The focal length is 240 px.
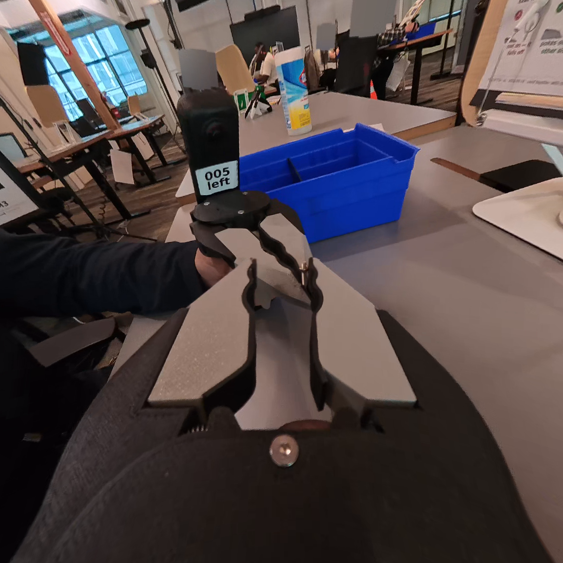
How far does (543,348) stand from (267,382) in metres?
0.235

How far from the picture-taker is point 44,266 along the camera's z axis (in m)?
0.335

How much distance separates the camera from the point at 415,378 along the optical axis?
0.223 ft

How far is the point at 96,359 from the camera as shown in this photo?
4.288ft

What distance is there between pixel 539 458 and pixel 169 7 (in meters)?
1.921

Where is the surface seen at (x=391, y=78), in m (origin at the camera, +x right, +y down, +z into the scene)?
(1.785, -3.306, 3.961)

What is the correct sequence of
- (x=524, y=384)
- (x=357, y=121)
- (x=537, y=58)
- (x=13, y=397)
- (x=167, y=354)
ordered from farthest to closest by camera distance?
1. (x=357, y=121)
2. (x=13, y=397)
3. (x=537, y=58)
4. (x=524, y=384)
5. (x=167, y=354)

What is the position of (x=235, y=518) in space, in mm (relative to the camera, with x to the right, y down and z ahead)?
(-8, 40, 41)

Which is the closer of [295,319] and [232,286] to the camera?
[232,286]

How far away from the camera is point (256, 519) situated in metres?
0.041

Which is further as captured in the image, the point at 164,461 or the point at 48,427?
the point at 48,427

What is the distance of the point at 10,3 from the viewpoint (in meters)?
3.928

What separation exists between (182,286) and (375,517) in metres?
0.302

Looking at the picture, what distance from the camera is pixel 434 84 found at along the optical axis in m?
4.259

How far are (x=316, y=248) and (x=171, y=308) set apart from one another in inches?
8.79

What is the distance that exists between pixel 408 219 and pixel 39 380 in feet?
1.851

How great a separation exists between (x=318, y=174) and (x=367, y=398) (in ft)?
1.646

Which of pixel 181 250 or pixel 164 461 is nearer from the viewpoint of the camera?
pixel 164 461

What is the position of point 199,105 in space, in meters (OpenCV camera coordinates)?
(-0.059, -0.127, 0.176)

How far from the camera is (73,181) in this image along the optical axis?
4649 mm

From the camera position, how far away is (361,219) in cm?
36.0

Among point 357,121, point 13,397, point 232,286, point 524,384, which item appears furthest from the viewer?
point 357,121

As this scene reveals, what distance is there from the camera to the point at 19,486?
0.251m
